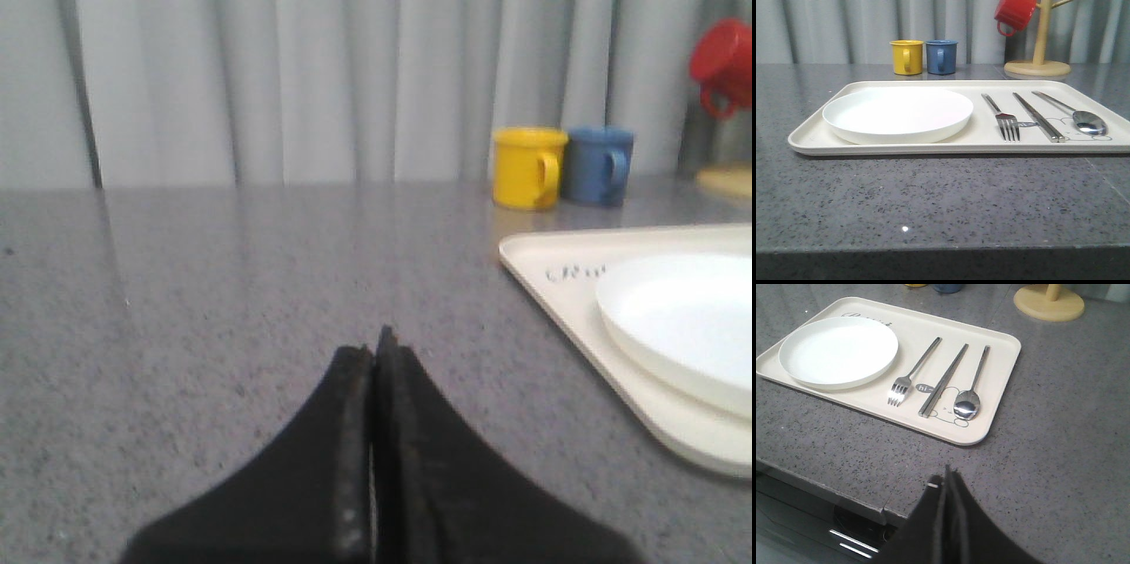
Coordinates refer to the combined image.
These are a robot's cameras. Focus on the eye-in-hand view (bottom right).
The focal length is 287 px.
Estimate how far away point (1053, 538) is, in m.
0.298
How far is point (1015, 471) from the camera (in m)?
0.349
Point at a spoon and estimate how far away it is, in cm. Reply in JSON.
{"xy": [971, 395], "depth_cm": 41.6}
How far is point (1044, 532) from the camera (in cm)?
30.1
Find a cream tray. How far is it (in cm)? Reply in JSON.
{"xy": [1001, 360], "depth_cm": 49.3}
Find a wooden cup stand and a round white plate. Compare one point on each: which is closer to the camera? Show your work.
Wooden cup stand: pixel (1049, 302), depth ≈ 61.4 cm
Round white plate: pixel (837, 351), depth ≈ 48.6 cm
Depths: 48.6 < 61.4
Closer: round white plate
